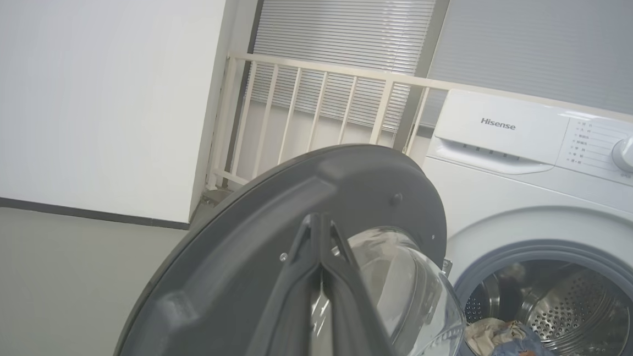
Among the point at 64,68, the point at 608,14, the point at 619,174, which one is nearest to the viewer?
the point at 619,174

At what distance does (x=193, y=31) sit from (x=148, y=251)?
3.192 ft

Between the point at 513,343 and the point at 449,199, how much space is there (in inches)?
14.38

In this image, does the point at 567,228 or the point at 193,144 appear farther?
the point at 193,144

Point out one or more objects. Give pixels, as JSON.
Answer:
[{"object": "white railing", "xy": [318, 102]}]

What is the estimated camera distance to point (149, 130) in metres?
1.26

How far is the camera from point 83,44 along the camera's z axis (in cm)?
110.6

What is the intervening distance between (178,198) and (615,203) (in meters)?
1.51

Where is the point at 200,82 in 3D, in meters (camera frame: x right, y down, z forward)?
(-0.528, -0.437, 1.225)

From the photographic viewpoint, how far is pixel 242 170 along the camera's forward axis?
1546mm

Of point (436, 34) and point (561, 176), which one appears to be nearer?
point (561, 176)

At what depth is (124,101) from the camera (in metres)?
1.21

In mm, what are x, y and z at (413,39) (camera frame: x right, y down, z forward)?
(449, -640, 1195)

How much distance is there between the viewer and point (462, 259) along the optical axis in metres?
0.45

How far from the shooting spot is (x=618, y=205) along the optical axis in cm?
33.6

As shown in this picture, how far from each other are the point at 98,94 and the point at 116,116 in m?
0.11

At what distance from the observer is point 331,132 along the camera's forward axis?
128.9 centimetres

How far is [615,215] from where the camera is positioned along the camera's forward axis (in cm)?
33.8
